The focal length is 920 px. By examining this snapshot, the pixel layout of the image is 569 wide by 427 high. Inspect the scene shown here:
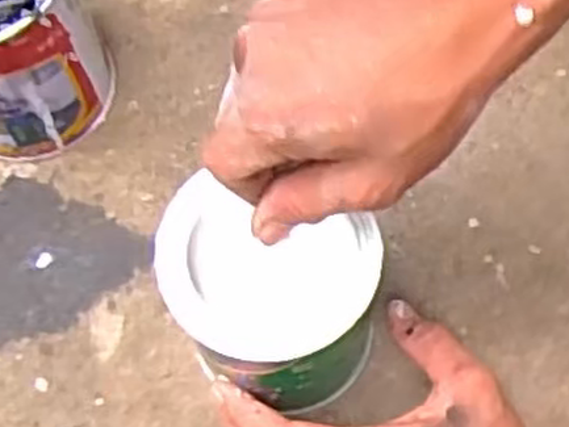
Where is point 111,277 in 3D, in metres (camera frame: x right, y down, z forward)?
(-0.101, 0.038, 0.540)

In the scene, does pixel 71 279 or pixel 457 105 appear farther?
pixel 71 279

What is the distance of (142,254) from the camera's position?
0.544 meters

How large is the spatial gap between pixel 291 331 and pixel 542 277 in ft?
0.653

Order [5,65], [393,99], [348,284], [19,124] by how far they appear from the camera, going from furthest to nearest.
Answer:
1. [19,124]
2. [5,65]
3. [348,284]
4. [393,99]

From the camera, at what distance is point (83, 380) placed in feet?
1.697

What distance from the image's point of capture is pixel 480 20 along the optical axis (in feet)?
1.064

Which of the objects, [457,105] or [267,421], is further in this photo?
[267,421]

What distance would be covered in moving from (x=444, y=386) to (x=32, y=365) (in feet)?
0.767

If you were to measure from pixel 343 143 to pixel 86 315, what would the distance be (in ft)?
0.841

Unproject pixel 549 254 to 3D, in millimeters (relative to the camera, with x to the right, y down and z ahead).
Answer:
(157, 24, 534)

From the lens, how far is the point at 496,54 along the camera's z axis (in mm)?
327

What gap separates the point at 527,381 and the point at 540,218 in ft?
0.332

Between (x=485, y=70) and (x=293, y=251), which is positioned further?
(x=293, y=251)

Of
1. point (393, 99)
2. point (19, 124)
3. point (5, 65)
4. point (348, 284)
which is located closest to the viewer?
point (393, 99)

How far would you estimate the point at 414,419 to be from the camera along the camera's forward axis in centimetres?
43.5

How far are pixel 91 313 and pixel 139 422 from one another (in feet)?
0.231

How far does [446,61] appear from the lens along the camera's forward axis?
326 millimetres

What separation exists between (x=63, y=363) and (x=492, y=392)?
0.241 metres

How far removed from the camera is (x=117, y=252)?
0.545 metres

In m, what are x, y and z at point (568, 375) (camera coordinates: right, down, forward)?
(0.159, 0.091, 0.505)

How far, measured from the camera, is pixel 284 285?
406mm

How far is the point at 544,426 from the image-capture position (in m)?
0.493
